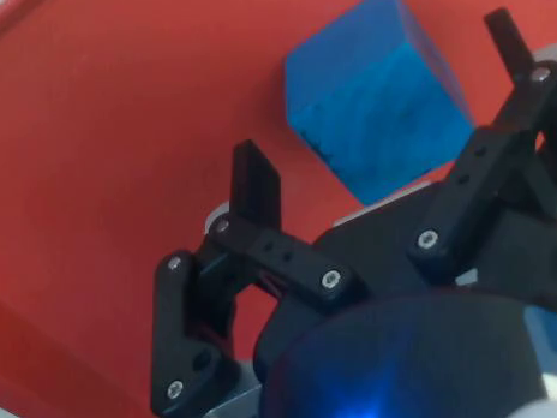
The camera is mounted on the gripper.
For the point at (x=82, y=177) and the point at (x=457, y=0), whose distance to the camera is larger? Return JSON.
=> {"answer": "point at (x=82, y=177)"}
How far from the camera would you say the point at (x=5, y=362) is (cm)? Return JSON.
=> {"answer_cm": 36.4}
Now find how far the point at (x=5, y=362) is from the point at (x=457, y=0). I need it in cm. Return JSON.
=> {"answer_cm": 26.9}
